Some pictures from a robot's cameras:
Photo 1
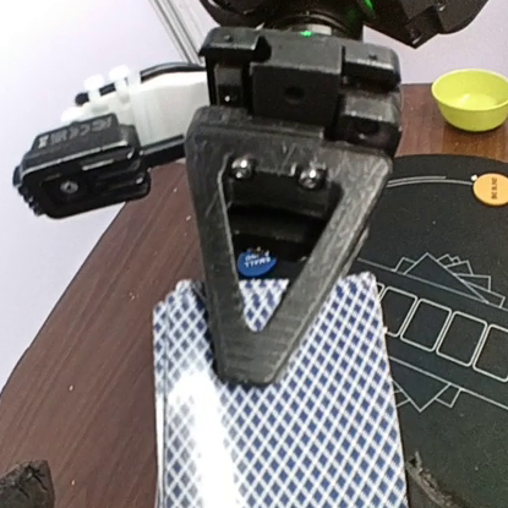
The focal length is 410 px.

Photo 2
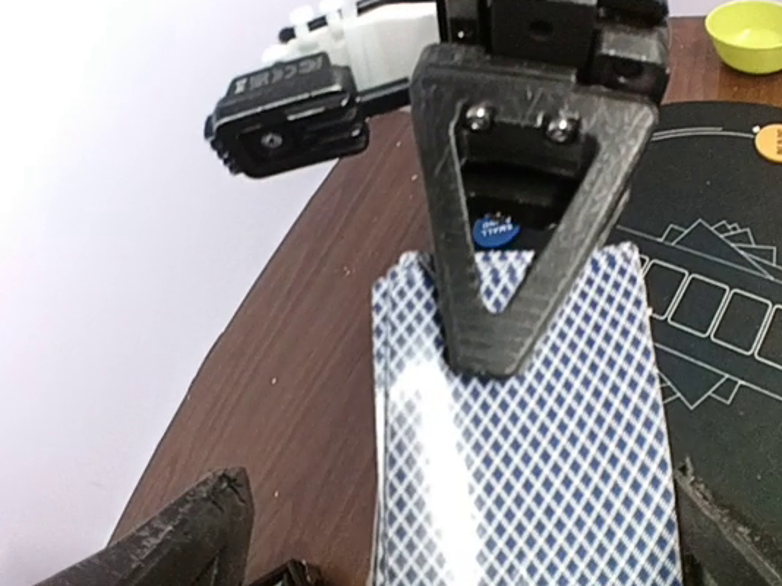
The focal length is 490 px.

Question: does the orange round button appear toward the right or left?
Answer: right

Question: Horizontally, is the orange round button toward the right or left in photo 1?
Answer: right

